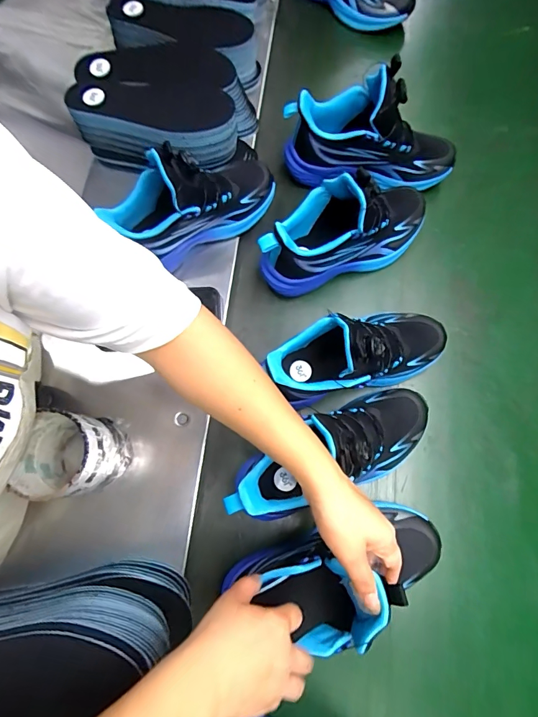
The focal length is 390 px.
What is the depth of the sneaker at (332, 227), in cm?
51.9
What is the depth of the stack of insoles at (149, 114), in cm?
56.1
